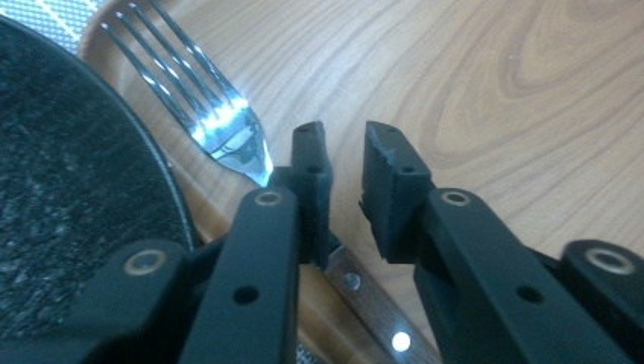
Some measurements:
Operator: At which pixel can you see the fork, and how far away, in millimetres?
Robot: (216,114), 123 millimeters
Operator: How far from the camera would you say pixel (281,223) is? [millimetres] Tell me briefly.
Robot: Somewhere near 71 millimeters.
